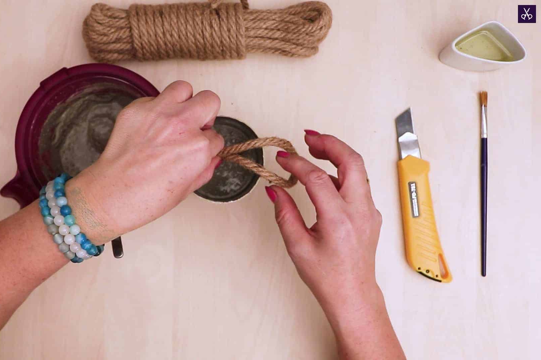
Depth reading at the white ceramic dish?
56.9 cm

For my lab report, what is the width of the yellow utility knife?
3.0 cm

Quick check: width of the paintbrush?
0.7 cm

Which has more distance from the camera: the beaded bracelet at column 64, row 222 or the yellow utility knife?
the yellow utility knife

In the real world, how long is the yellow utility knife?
16.8 cm

